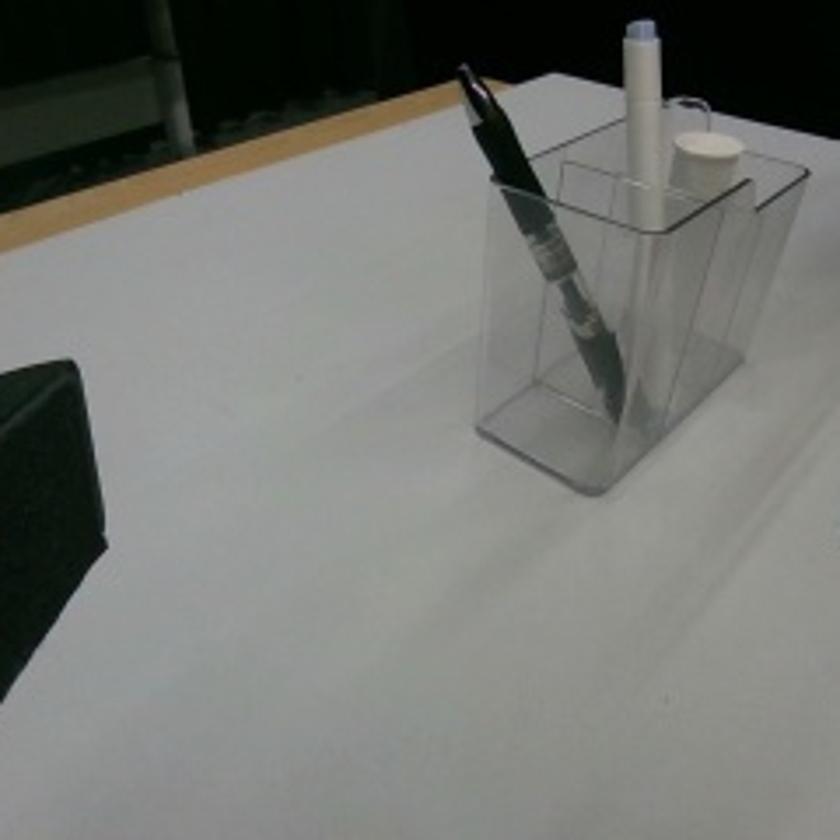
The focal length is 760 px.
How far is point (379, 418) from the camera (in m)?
0.31
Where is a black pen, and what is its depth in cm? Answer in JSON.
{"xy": [502, 148], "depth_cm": 23.1}
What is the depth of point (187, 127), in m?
1.85
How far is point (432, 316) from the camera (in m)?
0.37
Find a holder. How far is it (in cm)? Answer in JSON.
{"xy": [670, 278], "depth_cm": 22.9}
